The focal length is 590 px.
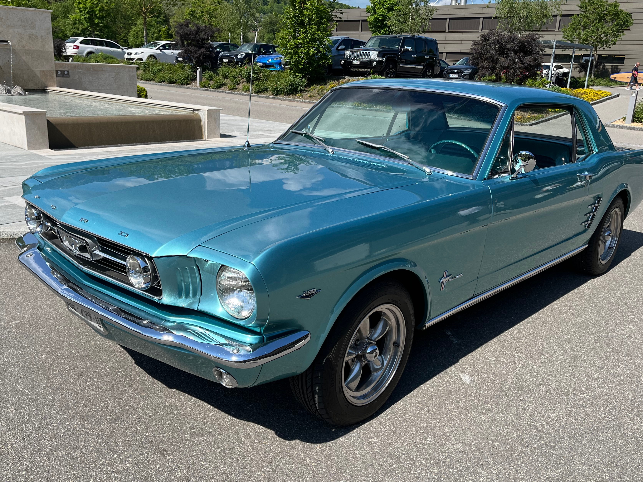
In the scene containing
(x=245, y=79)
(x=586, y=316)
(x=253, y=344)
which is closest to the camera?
(x=253, y=344)

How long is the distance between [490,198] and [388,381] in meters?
1.20

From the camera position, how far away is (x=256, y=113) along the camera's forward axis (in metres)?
19.5

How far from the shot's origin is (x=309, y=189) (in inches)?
122

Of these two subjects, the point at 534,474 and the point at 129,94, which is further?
the point at 129,94

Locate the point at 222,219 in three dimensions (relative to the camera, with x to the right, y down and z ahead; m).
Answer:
(-0.44, -0.10, 2.61)

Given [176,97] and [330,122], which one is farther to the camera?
[176,97]

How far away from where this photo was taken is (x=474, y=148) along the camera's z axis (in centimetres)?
365

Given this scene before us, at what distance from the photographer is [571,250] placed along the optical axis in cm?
467

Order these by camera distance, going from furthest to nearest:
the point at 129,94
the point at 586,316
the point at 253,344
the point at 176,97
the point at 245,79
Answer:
the point at 245,79
the point at 176,97
the point at 129,94
the point at 586,316
the point at 253,344

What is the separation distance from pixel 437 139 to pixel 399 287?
4.20ft

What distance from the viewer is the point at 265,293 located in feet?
7.50

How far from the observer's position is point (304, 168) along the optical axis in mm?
3564

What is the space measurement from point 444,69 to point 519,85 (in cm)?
2488

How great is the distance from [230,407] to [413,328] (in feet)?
3.44

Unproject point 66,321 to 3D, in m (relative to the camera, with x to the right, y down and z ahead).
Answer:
(-1.71, 0.54, 3.96)

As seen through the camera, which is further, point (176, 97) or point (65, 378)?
point (176, 97)

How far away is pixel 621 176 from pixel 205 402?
403cm

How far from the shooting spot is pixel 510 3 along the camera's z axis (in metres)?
33.6

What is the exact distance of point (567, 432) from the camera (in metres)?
3.00

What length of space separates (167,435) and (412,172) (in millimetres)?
1982

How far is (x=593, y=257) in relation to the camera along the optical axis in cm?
514

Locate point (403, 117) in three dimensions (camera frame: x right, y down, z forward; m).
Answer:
(0.56, -0.84, 3.99)
